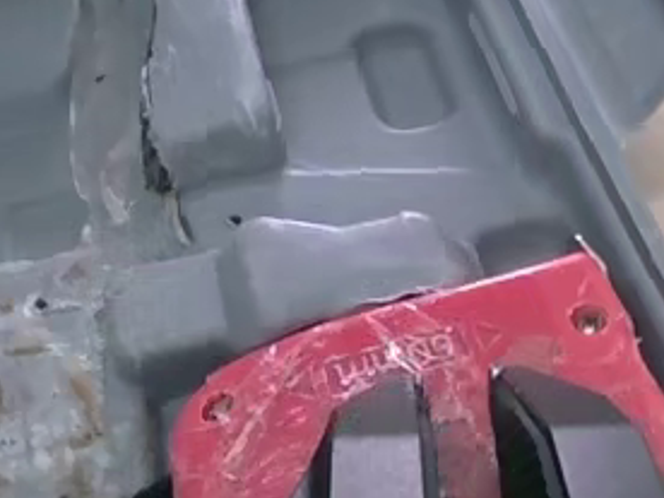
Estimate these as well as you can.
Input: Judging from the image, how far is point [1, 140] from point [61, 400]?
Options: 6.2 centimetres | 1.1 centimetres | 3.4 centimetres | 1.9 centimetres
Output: 6.2 centimetres
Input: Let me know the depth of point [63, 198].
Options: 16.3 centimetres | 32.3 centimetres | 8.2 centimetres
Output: 16.3 centimetres
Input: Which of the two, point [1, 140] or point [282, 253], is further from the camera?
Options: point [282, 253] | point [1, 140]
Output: point [1, 140]
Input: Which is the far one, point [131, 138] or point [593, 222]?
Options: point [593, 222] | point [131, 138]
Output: point [131, 138]
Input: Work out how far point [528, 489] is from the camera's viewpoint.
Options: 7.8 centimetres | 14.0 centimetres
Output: 7.8 centimetres
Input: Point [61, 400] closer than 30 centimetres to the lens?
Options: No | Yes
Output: Yes
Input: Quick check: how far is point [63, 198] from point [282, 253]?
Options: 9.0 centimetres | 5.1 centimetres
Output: 5.1 centimetres
